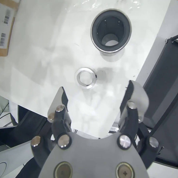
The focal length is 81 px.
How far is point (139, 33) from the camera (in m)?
0.146
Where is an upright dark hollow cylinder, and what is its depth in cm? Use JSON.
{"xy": [97, 33], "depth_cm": 10.6}
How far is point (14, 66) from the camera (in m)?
0.215
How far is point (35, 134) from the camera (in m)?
0.513
